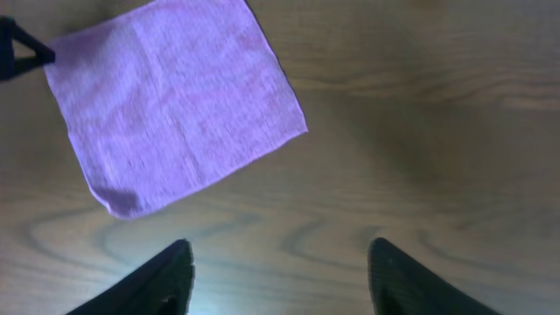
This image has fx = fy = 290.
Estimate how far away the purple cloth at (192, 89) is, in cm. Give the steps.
Physical span ≈ 30.1 cm
Endpoints: (71, 139), (275, 56)
Span in pixels = √((275 − 71)² + (139 − 56)²) = 220 px
Depth = focal length × physical span / span in pixels = 290 × 30.1 / 220 = 39.7 cm
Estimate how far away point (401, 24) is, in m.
0.431
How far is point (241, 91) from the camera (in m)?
0.398
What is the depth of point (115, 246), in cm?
34.9
